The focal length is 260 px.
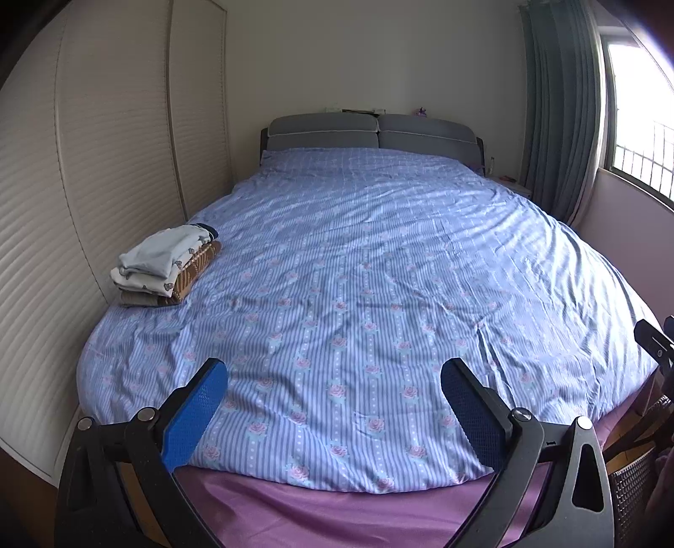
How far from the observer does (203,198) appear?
181.3cm

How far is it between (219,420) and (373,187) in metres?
1.016

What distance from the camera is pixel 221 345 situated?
1.319ft

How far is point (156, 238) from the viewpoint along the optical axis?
0.502 meters

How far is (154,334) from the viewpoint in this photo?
1.323 feet

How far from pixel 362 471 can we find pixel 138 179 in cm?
160.1

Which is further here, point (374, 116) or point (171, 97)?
point (374, 116)

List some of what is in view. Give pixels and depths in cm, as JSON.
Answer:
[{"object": "bed", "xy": [379, 295], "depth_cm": 48.8}]

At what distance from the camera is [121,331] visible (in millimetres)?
412

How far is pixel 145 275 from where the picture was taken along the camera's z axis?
44.3 centimetres

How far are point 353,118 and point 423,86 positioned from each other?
78.1 cm

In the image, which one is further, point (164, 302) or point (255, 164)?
point (255, 164)

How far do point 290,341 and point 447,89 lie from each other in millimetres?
2547

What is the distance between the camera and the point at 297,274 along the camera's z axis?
548 mm

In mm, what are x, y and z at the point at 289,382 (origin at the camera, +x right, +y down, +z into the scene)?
(-62, 134, 341)

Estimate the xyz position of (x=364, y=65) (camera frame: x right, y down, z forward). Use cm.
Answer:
(27.5, -195.1, 165.2)

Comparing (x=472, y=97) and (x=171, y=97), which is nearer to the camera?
(x=171, y=97)

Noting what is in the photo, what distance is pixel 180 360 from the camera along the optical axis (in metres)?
0.378
